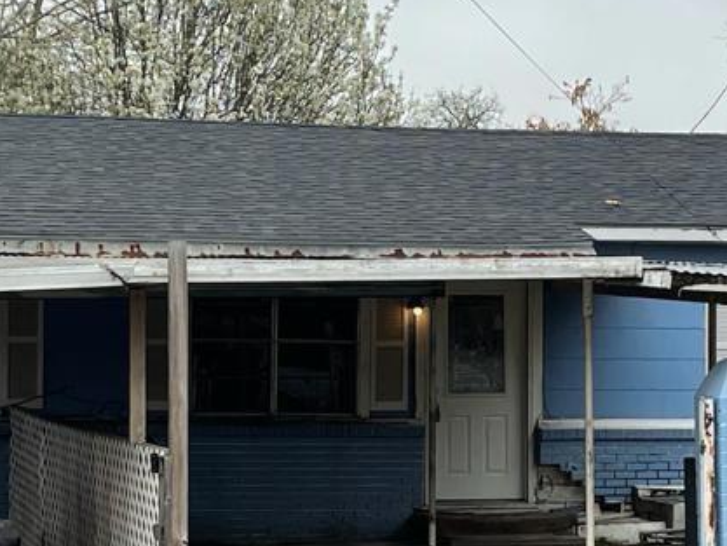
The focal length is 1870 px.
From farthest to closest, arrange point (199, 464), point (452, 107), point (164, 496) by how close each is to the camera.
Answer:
point (452, 107), point (199, 464), point (164, 496)

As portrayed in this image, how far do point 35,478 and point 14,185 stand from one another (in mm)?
2917

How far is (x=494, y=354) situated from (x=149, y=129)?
4.10 meters

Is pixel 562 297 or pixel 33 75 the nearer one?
pixel 562 297

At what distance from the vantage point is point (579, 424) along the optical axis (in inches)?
704

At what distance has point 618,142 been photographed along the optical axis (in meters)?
20.0

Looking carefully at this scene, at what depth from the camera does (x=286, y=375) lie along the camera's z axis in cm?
1726

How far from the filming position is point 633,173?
18.9 m

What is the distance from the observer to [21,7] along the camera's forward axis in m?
30.6

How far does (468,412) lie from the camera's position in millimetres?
17730

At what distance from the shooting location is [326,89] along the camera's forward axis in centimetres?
2961

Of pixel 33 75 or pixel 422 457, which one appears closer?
pixel 422 457

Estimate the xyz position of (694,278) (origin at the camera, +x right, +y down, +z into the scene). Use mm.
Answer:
(1953, 31, 11134)

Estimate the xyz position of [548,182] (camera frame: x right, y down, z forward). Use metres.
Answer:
(1.81, -0.89, 18.47)

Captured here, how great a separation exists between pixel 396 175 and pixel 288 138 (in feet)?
4.85

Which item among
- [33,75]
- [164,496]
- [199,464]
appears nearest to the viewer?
[164,496]

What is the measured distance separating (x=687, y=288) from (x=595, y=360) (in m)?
6.53

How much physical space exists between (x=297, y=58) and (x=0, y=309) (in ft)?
44.0

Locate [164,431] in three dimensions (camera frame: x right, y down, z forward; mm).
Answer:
(-1800, 1436, 16902)

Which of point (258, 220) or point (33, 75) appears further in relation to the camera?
point (33, 75)

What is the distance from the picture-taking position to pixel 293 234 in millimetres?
15440

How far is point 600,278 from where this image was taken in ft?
35.3

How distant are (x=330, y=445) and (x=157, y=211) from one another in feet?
9.35
